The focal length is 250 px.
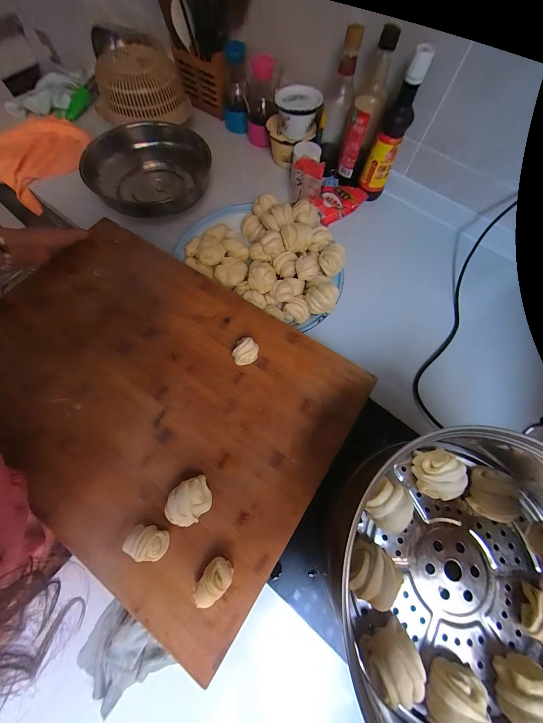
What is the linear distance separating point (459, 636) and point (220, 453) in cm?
30.1

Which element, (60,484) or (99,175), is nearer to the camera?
(60,484)

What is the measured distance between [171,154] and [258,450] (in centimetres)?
67.6

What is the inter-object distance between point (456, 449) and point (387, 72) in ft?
2.16

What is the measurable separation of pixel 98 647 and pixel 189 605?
16.8 centimetres

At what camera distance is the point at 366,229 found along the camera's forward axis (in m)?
0.60

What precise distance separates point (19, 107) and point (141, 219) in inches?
21.08

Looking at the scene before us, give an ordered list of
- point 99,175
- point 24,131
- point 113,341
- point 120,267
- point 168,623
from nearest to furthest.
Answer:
point 168,623 < point 113,341 < point 120,267 < point 99,175 < point 24,131

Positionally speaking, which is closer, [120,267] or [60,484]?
[60,484]

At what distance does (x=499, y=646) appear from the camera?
231 mm

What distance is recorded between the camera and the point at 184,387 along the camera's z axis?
367mm

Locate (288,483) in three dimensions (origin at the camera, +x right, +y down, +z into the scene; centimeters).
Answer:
(2.2, 15.9, 32.0)

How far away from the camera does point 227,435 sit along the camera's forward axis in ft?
1.12

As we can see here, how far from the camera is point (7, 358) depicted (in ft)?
1.26

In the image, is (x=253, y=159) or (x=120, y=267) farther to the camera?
(x=253, y=159)

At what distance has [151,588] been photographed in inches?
11.03

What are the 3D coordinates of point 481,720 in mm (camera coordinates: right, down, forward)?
(164, 280, 192)

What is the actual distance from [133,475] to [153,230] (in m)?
0.50

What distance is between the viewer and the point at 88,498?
31.2 centimetres

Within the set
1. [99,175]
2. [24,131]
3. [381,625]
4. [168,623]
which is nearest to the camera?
[381,625]

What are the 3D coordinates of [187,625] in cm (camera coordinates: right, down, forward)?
(-9.2, 28.8, 26.8)

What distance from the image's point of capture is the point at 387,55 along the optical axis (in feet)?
1.43

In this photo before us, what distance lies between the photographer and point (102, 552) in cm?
29.1
